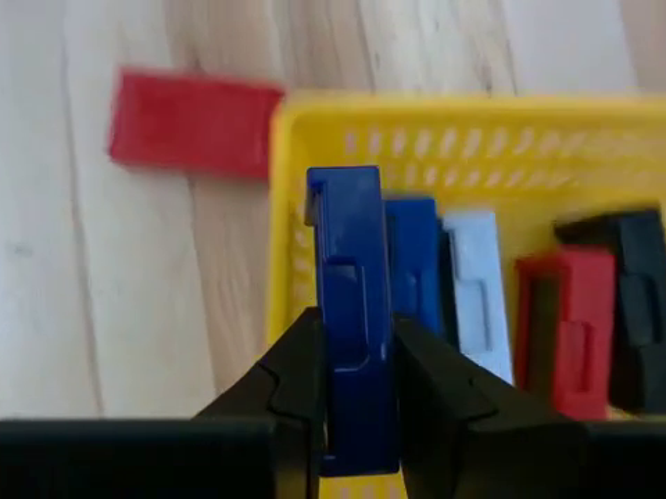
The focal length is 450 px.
the yellow tray located at (645,118)/the spot at (56,388) farther from lens	the spot at (56,388)
straight-line distance the spot at (428,215) to the blue flat block located at (346,237)	2 inches
sensor-to-blue flat block located at (346,237) distance	4 inches
the spot at (110,223) camera depth	7 inches
viewer distance to the spot at (428,215)	5 inches
